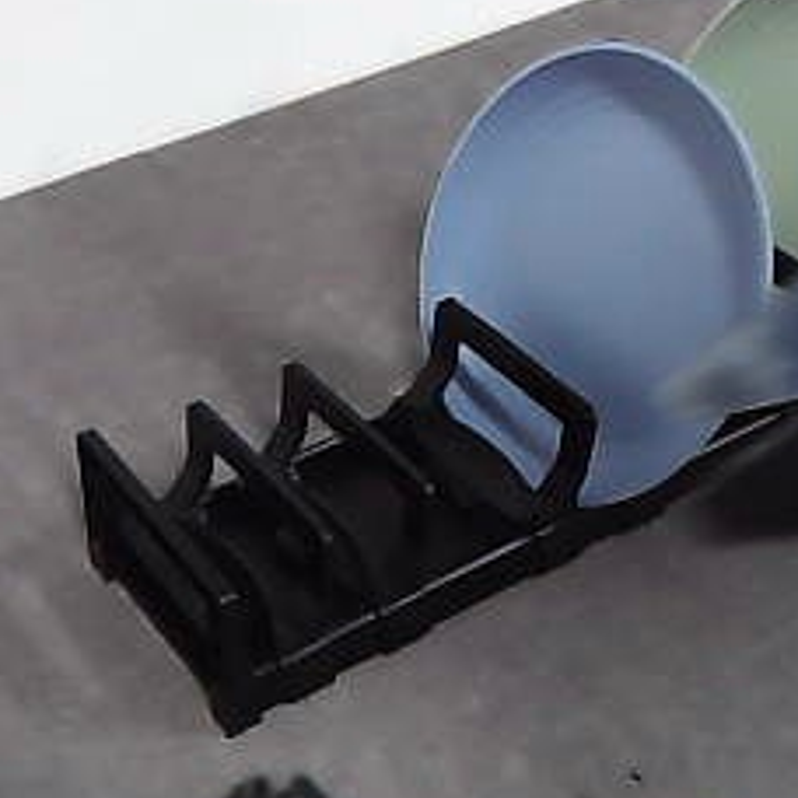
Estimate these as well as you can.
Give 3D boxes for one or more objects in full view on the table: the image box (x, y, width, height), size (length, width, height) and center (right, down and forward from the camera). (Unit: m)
- black dish rack: [77, 298, 700, 437]; [0.260, 0.142, 0.075]; [0.002, 0.032, 0.693] m

